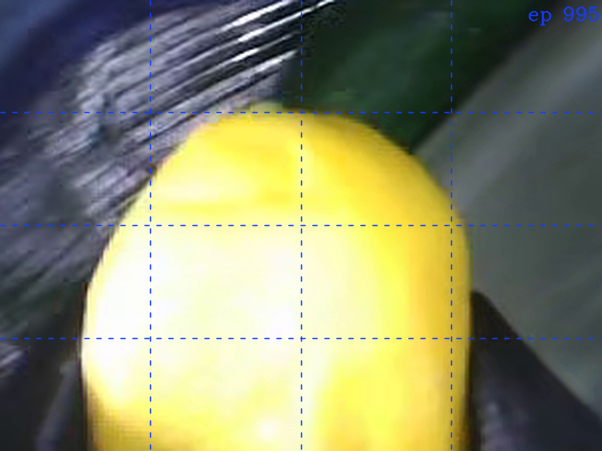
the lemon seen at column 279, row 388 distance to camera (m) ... 0.087
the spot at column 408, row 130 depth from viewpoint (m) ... 0.211
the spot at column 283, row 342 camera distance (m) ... 0.088
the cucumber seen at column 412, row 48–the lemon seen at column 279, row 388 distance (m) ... 0.132
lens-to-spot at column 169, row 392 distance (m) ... 0.089
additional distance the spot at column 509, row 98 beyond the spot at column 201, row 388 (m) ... 0.138
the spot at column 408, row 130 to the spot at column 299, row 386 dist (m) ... 0.131
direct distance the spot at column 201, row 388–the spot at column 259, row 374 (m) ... 0.005
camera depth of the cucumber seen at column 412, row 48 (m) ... 0.206
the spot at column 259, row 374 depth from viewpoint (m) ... 0.088
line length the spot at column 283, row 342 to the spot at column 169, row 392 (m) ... 0.011
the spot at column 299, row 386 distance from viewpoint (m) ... 0.087
